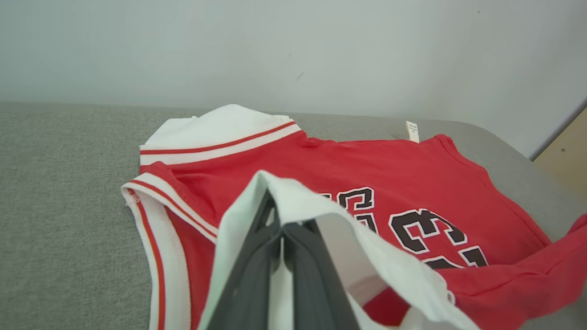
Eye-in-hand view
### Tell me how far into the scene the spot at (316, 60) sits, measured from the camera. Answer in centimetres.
Roughly 53.4 cm from the viewpoint.

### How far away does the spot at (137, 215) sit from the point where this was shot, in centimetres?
About 18.9 cm from the camera.

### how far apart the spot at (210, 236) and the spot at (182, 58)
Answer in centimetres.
Straight line: 34.4 cm.

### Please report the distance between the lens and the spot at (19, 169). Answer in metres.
About 0.189 m.

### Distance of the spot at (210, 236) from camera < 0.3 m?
yes

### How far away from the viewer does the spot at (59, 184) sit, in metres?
0.191 m from the camera.

